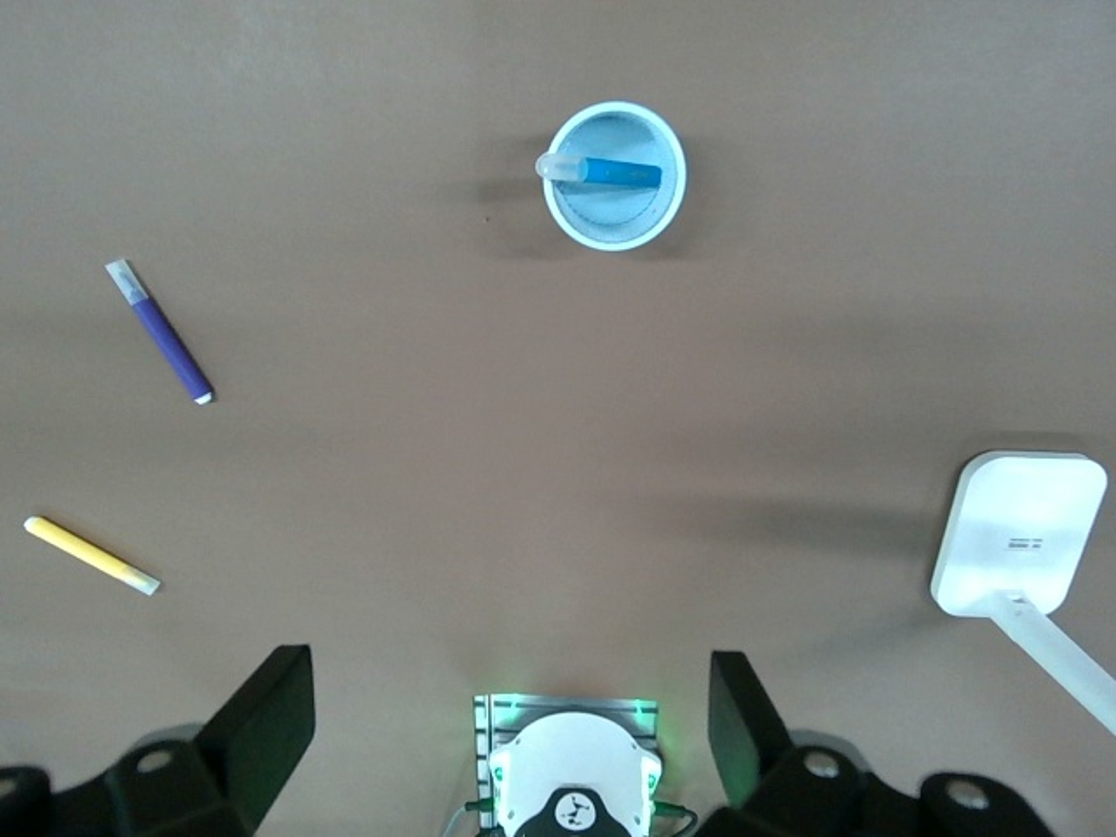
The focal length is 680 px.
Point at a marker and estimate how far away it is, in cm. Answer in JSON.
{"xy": [176, 353], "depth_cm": 57.4}
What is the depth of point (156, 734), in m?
0.75
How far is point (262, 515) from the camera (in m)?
0.64
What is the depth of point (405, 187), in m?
0.53
